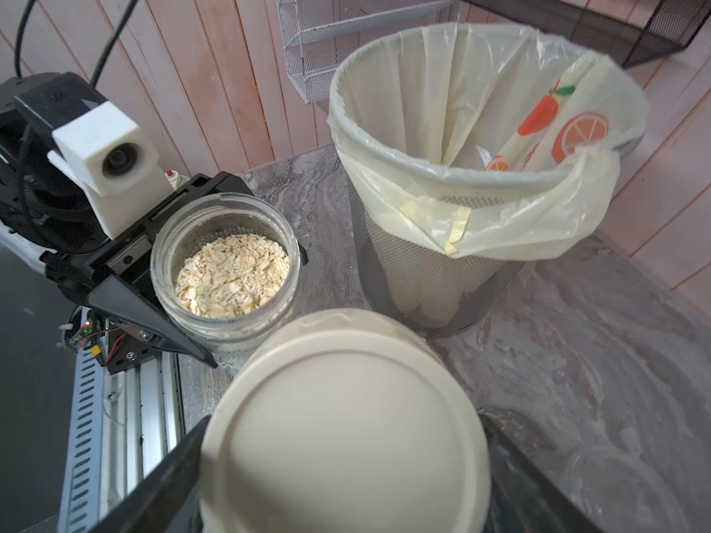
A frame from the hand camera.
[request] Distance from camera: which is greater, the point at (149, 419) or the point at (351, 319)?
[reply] point at (149, 419)
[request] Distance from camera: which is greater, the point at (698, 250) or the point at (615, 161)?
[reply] point at (698, 250)
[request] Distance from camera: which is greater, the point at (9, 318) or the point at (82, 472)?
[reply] point at (9, 318)
